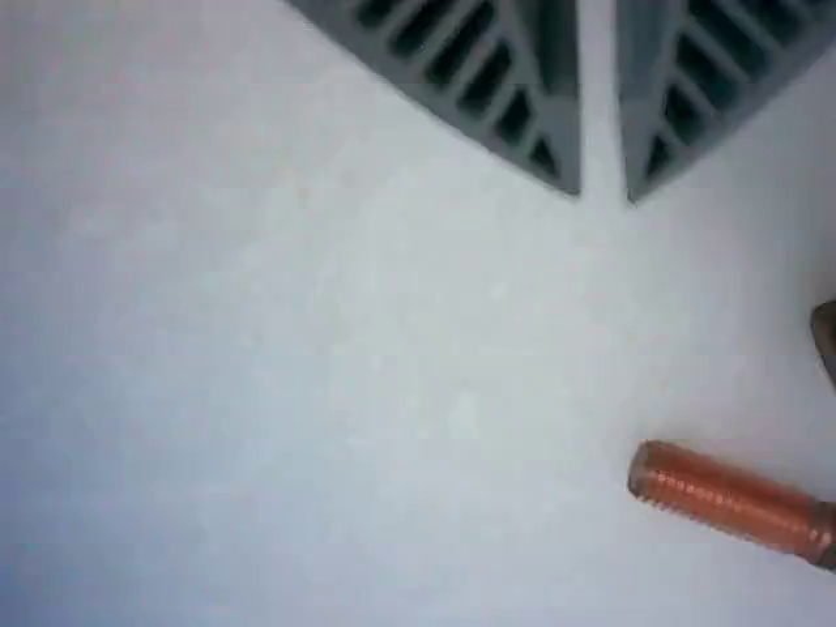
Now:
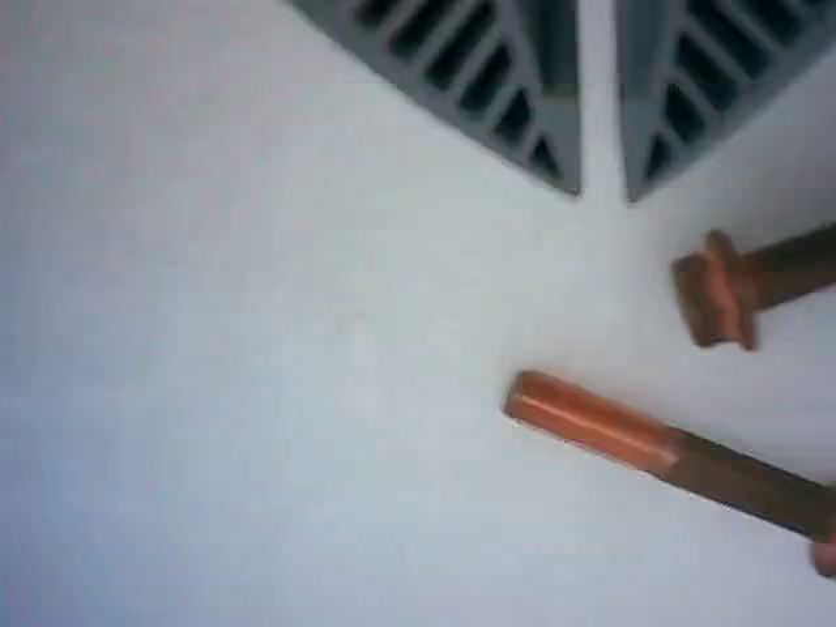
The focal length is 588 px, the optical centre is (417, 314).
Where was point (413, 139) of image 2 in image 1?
[353, 95]
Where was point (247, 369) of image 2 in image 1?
[171, 354]
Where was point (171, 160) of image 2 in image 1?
[83, 124]
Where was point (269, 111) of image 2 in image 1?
[192, 67]
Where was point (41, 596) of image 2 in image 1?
out of view
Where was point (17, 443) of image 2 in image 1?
out of view
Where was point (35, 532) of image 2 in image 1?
out of view
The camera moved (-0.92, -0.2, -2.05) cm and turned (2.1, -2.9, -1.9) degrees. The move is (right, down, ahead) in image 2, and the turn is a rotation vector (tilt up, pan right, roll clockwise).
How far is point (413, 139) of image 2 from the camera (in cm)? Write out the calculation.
Match in image 1: (353, 95)
Lens distortion: small
Corrected for the turn = (353, 95) rotated by (-2.1, 2.9, 1.9) degrees = (390, 119)
Shift in x = 390 − 413 = -23 px
Pixels from centre = 390 − 417 = -27 px
Depth = (focal length × move right − pixels from centre × move ahead) ÷ shift = (588 × (-0.92) − (-27) × (-2.05)) ÷ (-23) = (-540.96 − 55.35) ÷ (-23) = -596.31 ÷ (-23) = 25.9 cm
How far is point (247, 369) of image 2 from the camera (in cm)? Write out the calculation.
Match in image 1: (171, 354)
Lens distortion: small
Corrected for the turn = (171, 354) rotated by (-2.1, 2.9, 1.9) degrees = (203, 367)
Shift in x = 203 − 247 = -44 px
Pixels from centre = 203 − 417 = -214 px
Depth = (focal length × move right − pixels from centre × move ahead) ÷ shift = (588 × (-0.92) − (-214) × (-2.05)) ÷ (-44) = (-540.96 − 438.7) ÷ (-44) = -979.66 ÷ (-44) = 22.3 cm
